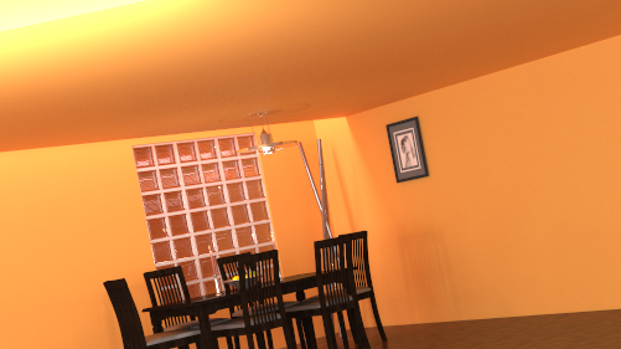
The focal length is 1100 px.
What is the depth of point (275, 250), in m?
7.430
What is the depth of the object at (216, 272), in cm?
701.4
